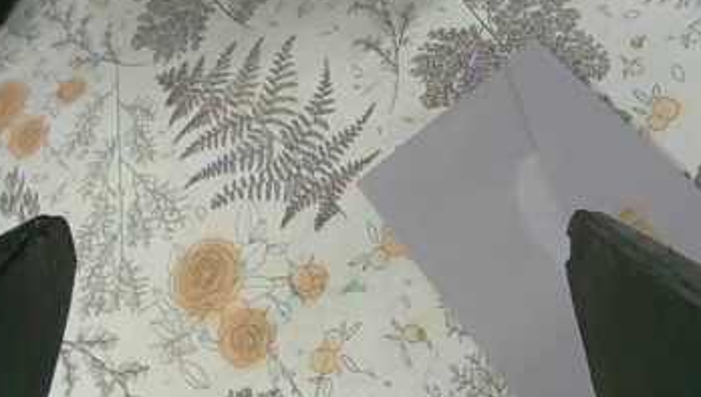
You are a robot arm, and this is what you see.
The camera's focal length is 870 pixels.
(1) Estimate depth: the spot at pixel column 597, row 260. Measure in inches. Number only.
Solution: 5.3
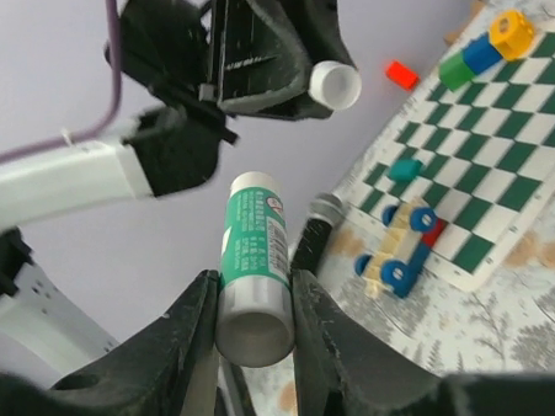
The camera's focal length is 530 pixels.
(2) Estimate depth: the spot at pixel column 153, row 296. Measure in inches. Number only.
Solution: 36.4
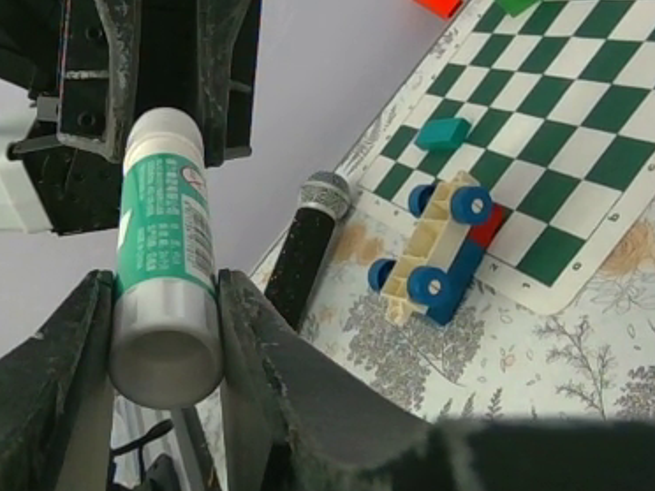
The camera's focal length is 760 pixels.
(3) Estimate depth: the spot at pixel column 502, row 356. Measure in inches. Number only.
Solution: 20.2
